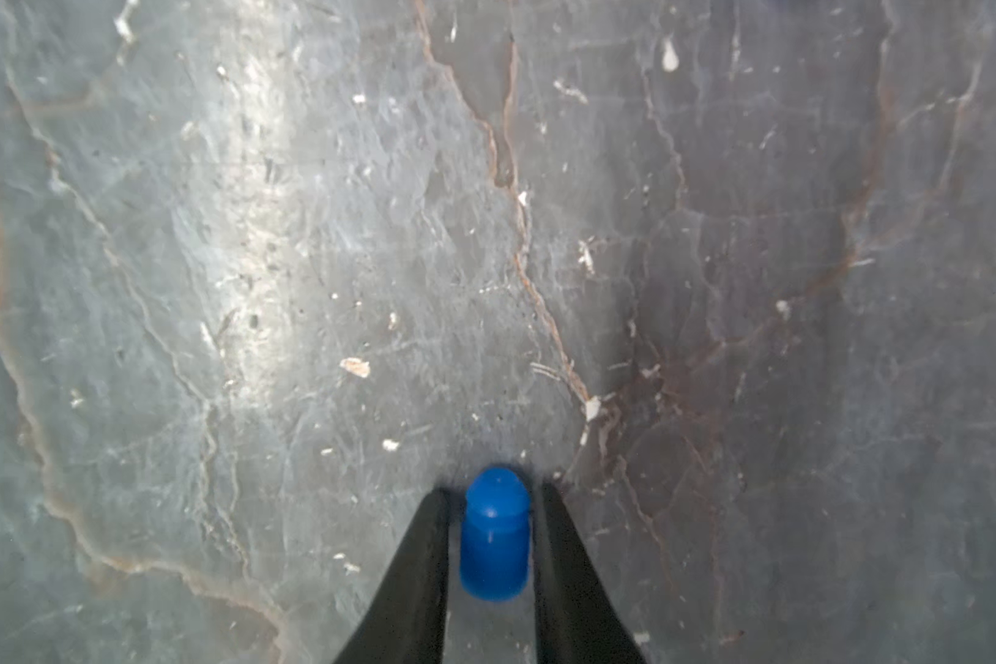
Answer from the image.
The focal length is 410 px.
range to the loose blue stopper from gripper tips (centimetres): 0.7
